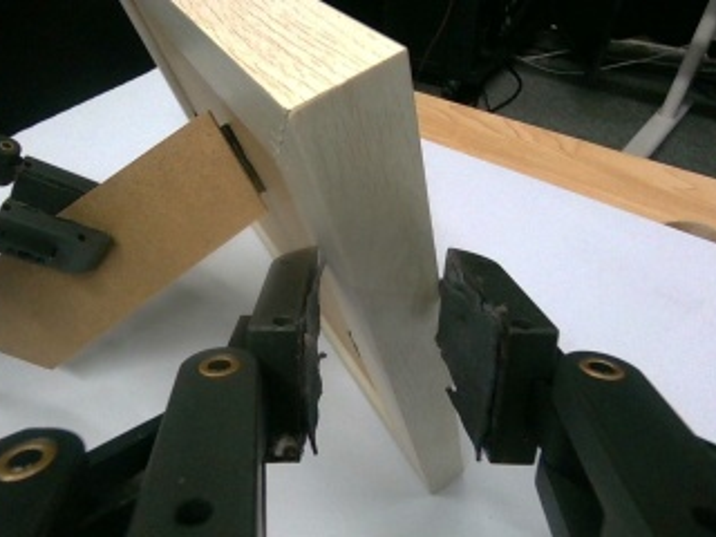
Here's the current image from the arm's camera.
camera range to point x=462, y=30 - 143.4 centimeters.
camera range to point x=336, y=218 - 8.5 centimeters.
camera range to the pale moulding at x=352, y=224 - 8.7 centimeters.
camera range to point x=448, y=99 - 160.0 centimeters.
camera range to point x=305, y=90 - 7.2 centimeters.
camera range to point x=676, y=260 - 30.3 centimeters.
